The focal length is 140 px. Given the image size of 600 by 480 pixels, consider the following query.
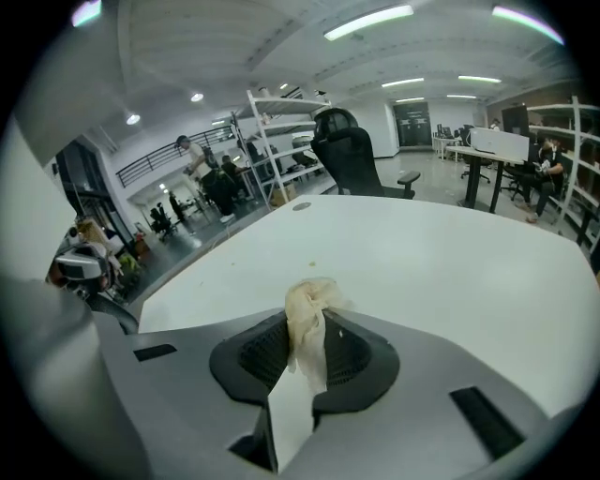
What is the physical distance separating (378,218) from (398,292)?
15.6 cm

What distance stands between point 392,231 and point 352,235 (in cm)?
6.5

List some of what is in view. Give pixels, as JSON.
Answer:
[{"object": "crumpled cream tissue", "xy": [310, 304]}]

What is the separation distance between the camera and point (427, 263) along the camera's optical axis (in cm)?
13.8

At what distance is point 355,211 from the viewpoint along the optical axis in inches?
11.50

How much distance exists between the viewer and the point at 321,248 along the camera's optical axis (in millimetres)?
221

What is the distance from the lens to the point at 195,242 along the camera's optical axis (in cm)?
211.4

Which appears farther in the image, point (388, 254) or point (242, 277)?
point (242, 277)

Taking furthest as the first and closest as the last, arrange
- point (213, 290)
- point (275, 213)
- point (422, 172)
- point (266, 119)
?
point (422, 172) > point (266, 119) > point (275, 213) > point (213, 290)

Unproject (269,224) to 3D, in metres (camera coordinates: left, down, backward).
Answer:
(0.096, -0.037, -0.366)

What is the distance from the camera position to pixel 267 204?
8.202ft

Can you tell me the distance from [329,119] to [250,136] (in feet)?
5.704

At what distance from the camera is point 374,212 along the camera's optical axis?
10.47 inches

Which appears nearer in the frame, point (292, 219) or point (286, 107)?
point (292, 219)

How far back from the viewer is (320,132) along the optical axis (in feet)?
2.252

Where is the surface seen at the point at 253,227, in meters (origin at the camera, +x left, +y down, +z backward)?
(0.147, -0.032, -0.382)

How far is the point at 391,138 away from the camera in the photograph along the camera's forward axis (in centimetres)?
436.8

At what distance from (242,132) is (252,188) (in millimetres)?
1525
